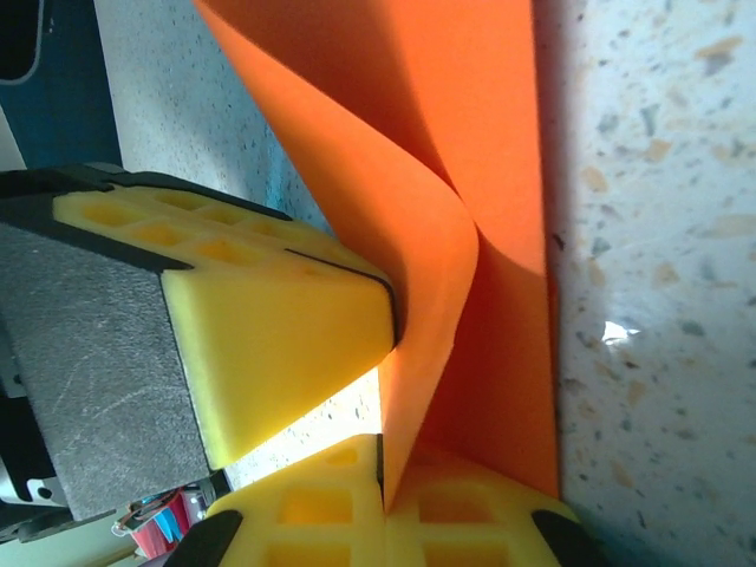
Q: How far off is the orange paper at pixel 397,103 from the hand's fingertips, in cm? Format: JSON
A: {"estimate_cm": 6.7}
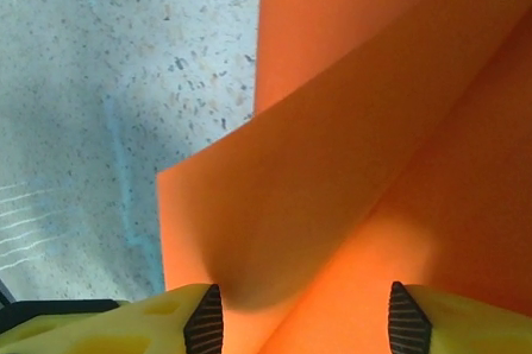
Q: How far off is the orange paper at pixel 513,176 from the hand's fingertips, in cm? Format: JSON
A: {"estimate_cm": 4.7}
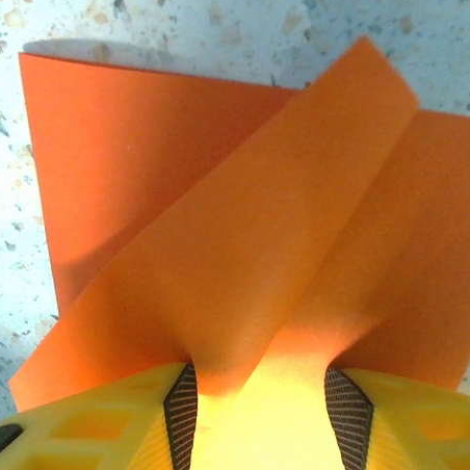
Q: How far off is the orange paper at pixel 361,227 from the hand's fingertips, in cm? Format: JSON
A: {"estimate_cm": 4.4}
